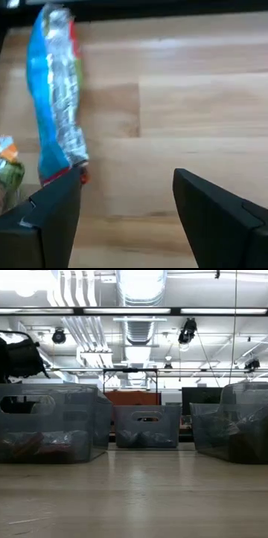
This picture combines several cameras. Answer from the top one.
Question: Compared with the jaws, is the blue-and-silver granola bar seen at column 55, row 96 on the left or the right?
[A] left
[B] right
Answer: [A] left

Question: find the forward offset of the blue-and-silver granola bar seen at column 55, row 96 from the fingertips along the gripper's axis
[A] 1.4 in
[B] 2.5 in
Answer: [A] 1.4 in

